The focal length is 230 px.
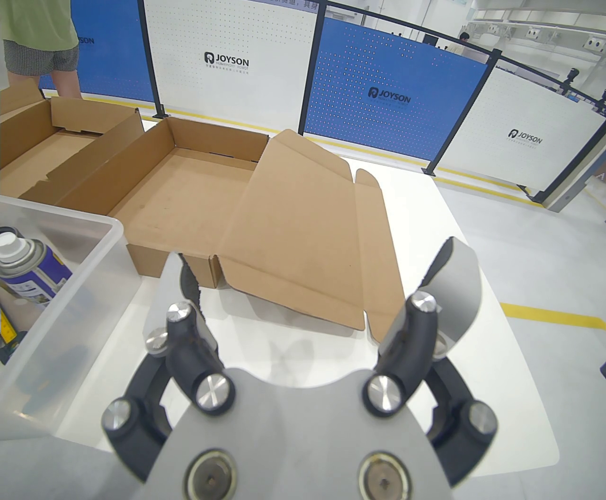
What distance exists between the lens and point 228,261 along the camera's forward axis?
0.25m

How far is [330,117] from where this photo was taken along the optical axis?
2.23 meters

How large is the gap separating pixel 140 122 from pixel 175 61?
2.24 metres

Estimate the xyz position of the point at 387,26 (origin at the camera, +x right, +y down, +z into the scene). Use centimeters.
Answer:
(71.7, -181.4, 182.0)

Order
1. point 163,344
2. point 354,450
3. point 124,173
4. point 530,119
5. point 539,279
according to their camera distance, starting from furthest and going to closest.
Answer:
point 530,119
point 539,279
point 124,173
point 163,344
point 354,450

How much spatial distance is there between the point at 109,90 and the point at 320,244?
3.21 metres

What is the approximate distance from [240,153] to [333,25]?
1998 mm

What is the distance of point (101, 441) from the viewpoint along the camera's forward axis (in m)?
0.18

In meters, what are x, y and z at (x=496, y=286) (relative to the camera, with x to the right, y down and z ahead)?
(1.318, 0.319, 1.497)

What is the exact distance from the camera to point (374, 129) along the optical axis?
2.27m

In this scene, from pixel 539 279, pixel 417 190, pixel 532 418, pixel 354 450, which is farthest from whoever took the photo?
pixel 539 279

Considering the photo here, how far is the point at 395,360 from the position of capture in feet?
0.20

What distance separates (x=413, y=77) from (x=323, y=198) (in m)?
2.22

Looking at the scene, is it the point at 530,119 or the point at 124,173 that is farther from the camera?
the point at 530,119

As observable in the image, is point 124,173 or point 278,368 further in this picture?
point 124,173

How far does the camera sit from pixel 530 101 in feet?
6.19

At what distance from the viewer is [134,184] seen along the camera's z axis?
1.267ft

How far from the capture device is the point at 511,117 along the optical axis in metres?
2.02

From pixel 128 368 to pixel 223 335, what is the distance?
0.321 feet

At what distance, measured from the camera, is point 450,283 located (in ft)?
0.24

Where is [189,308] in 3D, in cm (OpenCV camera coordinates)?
(-4.3, 2.6, 8.4)

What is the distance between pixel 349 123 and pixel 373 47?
63.3 centimetres

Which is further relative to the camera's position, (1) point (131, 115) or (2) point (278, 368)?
(1) point (131, 115)
